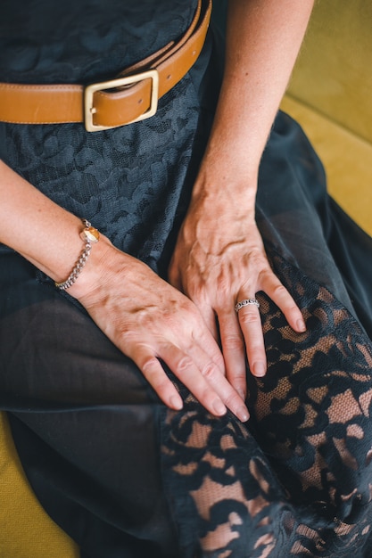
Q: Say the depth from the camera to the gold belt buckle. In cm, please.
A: 64.0 centimetres
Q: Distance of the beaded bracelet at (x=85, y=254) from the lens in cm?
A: 68.4 centimetres
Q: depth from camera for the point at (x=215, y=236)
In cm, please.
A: 74.7 centimetres
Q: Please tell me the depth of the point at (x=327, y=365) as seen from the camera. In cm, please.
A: 65.9 centimetres
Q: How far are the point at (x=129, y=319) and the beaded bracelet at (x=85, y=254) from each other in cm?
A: 6.2 centimetres
